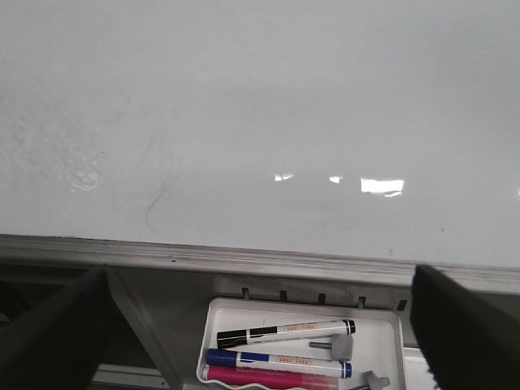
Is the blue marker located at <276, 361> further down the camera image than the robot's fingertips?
Yes.
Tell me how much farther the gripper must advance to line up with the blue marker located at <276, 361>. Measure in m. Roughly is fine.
Estimated 0.21 m.
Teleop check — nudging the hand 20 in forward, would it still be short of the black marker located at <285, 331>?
no
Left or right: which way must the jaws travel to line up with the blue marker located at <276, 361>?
right
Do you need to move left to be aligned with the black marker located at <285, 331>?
no
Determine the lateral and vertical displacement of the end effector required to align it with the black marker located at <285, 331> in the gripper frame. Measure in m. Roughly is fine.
Shift 0.03 m to the right and 0.21 m down.
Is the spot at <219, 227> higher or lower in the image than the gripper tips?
In the image, the spot at <219, 227> appears higher than the gripper tips.
